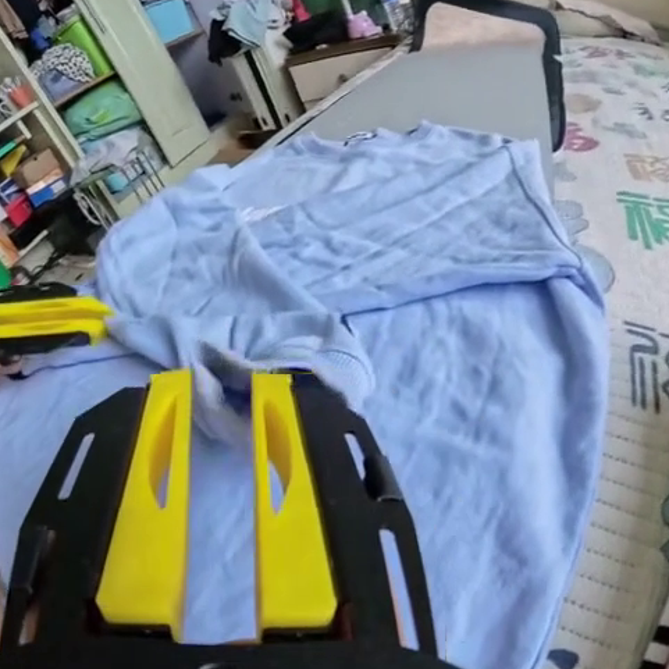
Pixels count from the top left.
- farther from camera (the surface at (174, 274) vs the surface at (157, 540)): surface at (174, 274)
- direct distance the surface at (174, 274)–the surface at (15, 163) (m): 2.42
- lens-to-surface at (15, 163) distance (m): 1.76
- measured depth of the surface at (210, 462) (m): 0.23
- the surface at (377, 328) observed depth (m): 0.32
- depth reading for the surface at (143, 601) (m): 0.05
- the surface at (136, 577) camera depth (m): 0.05
